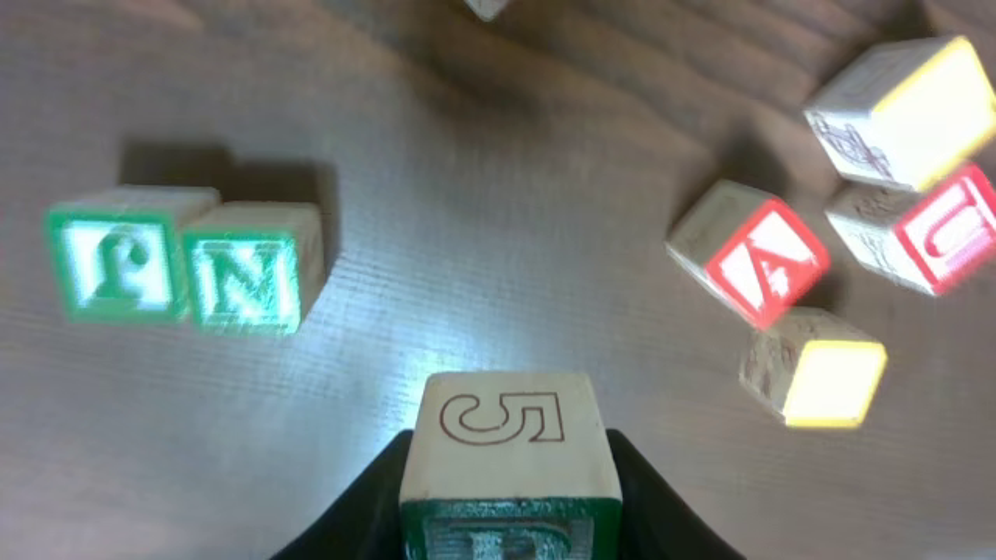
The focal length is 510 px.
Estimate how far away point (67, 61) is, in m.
0.14
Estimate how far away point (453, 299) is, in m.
0.17
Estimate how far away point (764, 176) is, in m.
0.17
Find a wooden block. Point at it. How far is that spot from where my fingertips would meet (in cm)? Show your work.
Where the fingertips would meet: at (496, 459), depth ≈ 9.5 cm
Wooden block: at (112, 227), depth ≈ 12.5 cm
Forward = object depth - fingertip depth = 12.5 - 9.5 = 3.0 cm
Right of the fingertips ≈ -9.6 cm
Down from the fingertips ≈ -4.7 cm
Straight-line distance = √(forward² + right² + down²) = √(3.0² + (-9.6)² + (-4.7)²) = 11.1 cm
